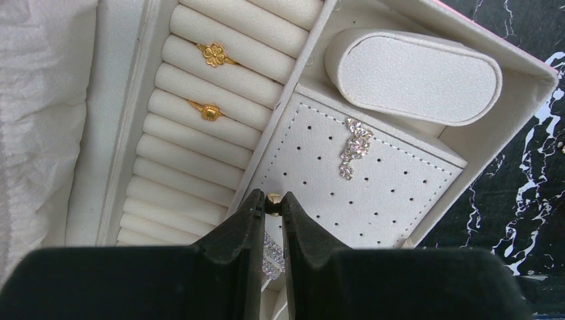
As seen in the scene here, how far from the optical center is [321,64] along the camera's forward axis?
0.509 feet

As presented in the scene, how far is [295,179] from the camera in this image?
156 millimetres

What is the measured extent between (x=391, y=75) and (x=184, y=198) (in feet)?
0.42

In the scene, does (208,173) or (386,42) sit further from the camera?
(208,173)

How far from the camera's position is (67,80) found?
10.5cm

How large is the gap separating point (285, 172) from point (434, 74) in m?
0.08

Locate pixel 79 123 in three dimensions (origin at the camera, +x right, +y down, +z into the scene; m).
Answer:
(-0.088, -0.018, 0.128)

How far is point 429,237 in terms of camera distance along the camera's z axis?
0.27 metres

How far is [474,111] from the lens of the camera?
126mm

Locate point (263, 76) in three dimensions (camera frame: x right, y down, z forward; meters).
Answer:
(-0.007, -0.042, 0.141)

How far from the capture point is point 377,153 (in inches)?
5.75

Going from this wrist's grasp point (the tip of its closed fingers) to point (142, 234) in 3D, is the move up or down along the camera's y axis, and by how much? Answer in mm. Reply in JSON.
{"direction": "down", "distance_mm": 28}

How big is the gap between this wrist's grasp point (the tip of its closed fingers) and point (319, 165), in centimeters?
3.0

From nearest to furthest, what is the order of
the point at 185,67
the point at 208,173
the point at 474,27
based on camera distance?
the point at 474,27 < the point at 185,67 < the point at 208,173

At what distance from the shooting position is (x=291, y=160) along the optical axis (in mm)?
151

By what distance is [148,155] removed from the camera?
0.16 m

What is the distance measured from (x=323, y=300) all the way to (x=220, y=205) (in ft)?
0.45

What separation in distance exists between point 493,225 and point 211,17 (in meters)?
0.29

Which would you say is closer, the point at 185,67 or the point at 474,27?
the point at 474,27

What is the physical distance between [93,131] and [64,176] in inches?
0.99

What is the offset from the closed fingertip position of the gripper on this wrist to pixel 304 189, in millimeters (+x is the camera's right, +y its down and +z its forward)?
(17, -3, 8)

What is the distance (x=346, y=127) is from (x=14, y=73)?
127 millimetres

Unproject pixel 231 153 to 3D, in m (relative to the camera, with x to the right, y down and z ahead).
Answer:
(-0.025, -0.005, 0.158)

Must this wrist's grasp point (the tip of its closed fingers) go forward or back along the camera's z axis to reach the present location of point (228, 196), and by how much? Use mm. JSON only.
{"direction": "forward", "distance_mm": 20}

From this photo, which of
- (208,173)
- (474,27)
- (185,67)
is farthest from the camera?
(208,173)

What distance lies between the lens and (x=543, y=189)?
0.24 m

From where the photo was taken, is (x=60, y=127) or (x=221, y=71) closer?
(x=60, y=127)
